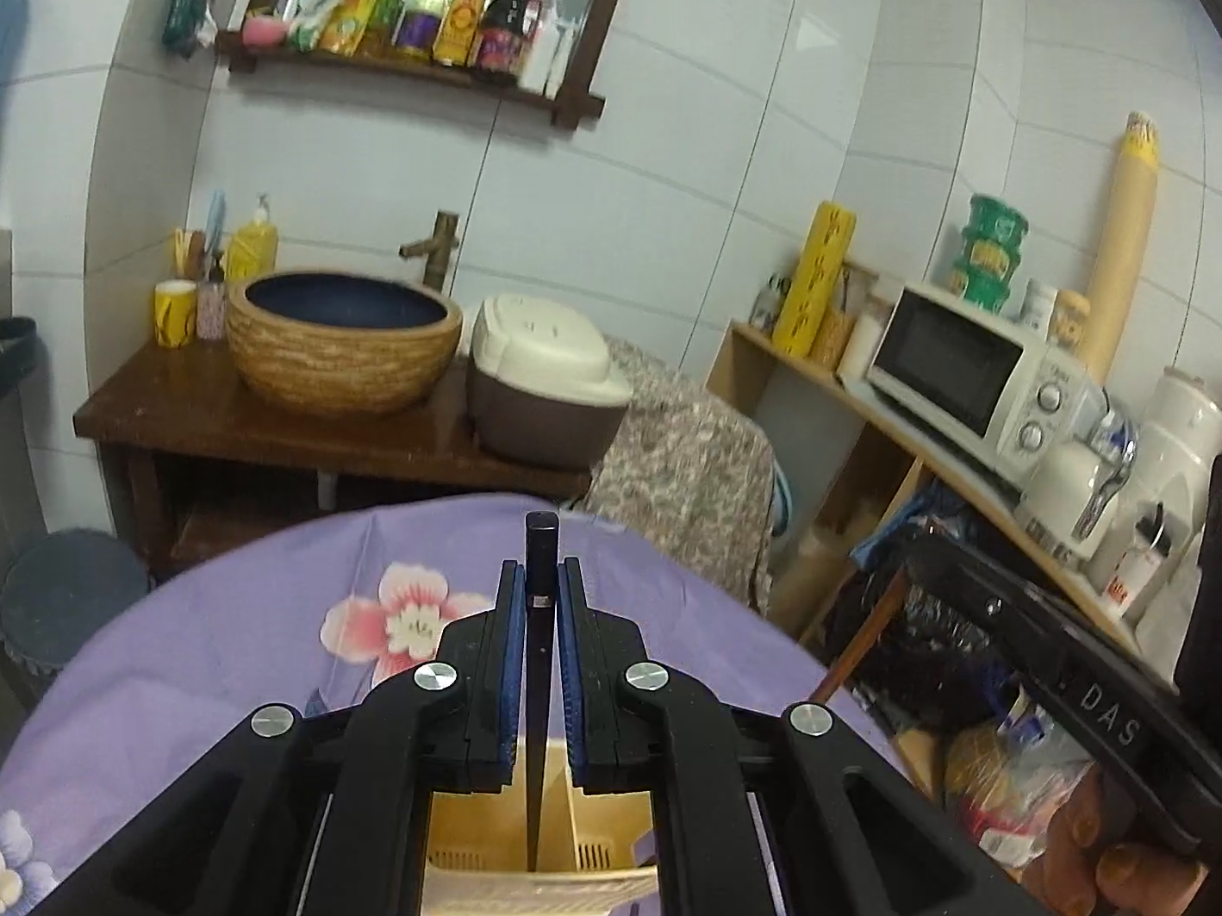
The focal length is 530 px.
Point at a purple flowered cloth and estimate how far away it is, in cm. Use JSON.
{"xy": [326, 607], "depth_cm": 42.1}
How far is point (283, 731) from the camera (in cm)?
6.0
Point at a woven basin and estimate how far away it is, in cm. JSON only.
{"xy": [321, 342], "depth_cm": 62.6}
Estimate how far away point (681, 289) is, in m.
1.20
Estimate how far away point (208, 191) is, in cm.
82.1
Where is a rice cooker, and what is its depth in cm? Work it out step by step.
Position in the image: (546, 389)
Opposite edges: (469, 365), (629, 403)
Apparent span = sqrt((629 - 469)^2 + (403 - 365)^2) = 164 px
Physical span ≈ 22.6 cm
Depth = focal length * physical span / apparent span = 530 * 22.6 / 164 = 73.0 cm
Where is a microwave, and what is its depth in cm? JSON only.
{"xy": [987, 381], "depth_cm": 67.6}
